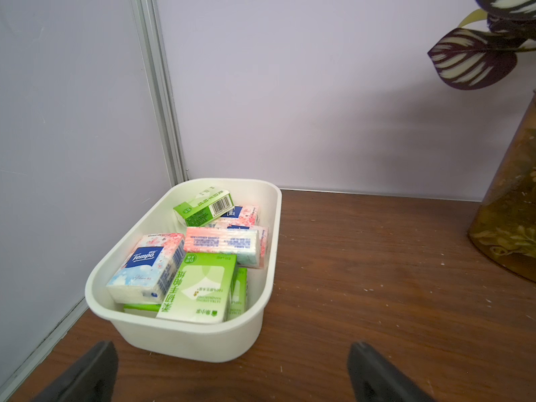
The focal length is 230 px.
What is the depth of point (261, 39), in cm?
38.5
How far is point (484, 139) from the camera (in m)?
0.368
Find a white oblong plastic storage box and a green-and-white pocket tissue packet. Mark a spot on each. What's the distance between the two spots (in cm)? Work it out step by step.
White oblong plastic storage box: at (208, 342), depth ≈ 17.7 cm
Green-and-white pocket tissue packet: at (197, 300), depth ≈ 18.6 cm
Difference in the image plane ≈ 2.9 cm
Depth difference = 18.6 - 17.7 = 0.9 cm
Straight-line distance = √(difference in the image plane² + depth difference²) = √(2.9² + 0.9²) = 3.0 cm
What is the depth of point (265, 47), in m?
0.388
